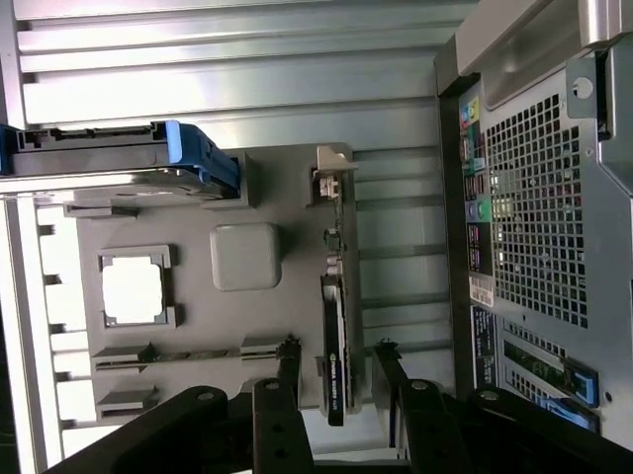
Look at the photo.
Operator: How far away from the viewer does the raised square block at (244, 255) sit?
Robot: Maybe 16.7 cm.
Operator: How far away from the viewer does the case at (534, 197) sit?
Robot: Maybe 20.8 cm.
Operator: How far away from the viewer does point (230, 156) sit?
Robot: Maybe 26.6 cm.
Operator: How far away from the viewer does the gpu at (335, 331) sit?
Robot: Maybe 23.5 cm.
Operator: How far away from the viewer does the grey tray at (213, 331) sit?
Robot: Maybe 30.9 cm.
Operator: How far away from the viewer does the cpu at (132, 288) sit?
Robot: Maybe 29.0 cm.
